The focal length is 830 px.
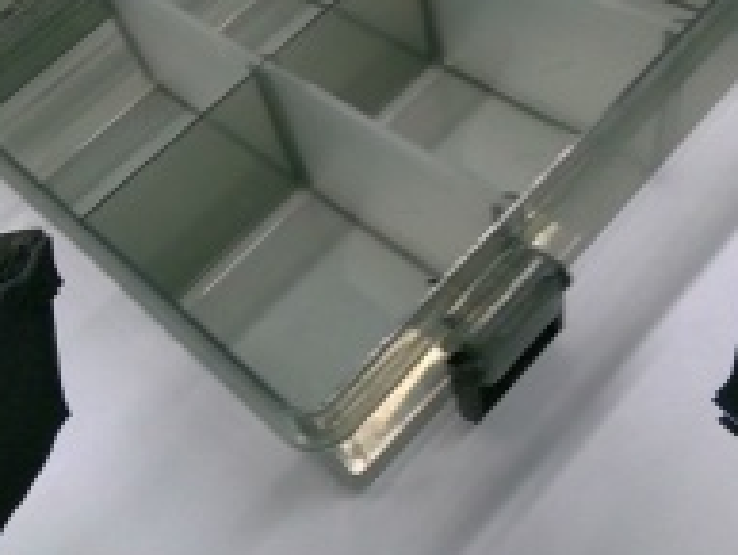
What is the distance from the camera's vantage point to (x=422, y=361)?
0.135 m

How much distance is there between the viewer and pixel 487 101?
20.3cm

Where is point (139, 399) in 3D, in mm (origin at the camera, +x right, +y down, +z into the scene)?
(-50, 27, 179)

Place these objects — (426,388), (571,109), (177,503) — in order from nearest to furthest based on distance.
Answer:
(426,388)
(177,503)
(571,109)

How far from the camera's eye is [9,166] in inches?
6.61

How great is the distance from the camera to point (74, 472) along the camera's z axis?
0.173 metres

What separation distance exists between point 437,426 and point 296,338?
37 mm

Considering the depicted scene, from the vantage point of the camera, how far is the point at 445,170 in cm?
14.3

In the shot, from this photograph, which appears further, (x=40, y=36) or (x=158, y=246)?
(x=40, y=36)

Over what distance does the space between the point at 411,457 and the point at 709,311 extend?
0.066 m

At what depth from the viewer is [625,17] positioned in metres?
0.156

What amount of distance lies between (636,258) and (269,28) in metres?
0.121

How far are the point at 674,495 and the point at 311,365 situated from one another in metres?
0.074

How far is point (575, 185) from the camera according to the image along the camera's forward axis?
147 mm

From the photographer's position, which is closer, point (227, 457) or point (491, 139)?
point (227, 457)

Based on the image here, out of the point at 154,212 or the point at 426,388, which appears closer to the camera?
the point at 426,388

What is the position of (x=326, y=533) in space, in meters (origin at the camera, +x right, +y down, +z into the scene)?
(-0.008, 0.048, 0.156)

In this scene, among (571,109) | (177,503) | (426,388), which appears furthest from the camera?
(571,109)

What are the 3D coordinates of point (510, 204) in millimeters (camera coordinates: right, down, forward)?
(23, -12, 136)

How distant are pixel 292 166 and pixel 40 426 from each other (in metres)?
0.108

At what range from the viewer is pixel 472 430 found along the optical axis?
16.2 cm

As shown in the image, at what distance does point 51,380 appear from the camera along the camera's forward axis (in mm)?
97

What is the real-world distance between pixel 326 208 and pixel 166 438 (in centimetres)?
6.4
